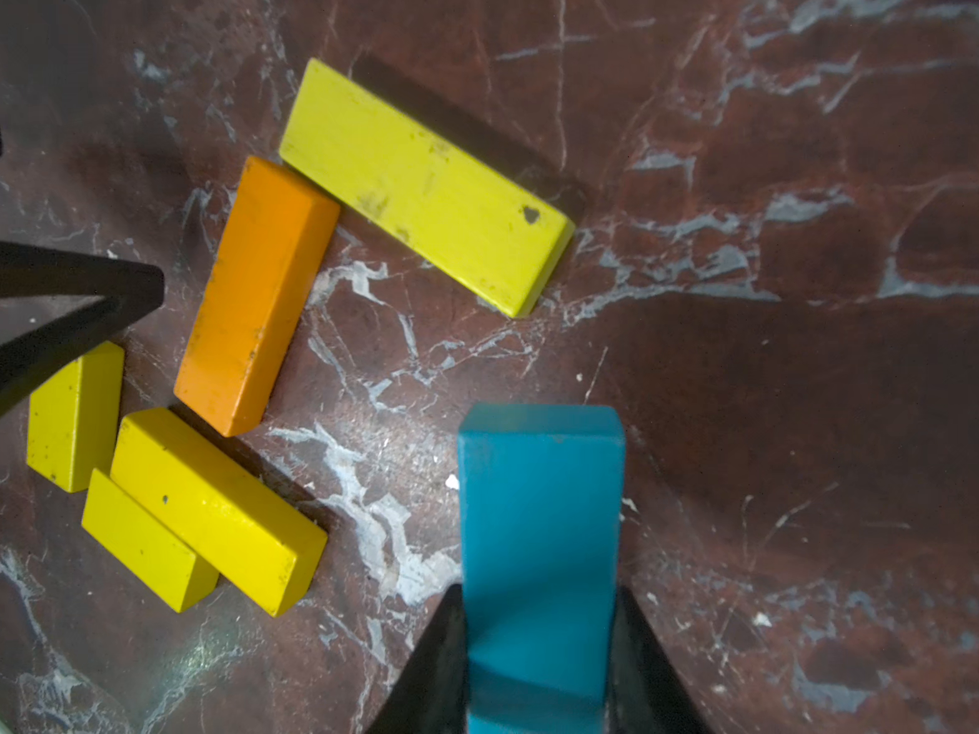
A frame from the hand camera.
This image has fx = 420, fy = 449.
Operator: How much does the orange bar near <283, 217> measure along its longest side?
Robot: 8.8 centimeters.
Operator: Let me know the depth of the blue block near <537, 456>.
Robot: 7.3 centimeters.
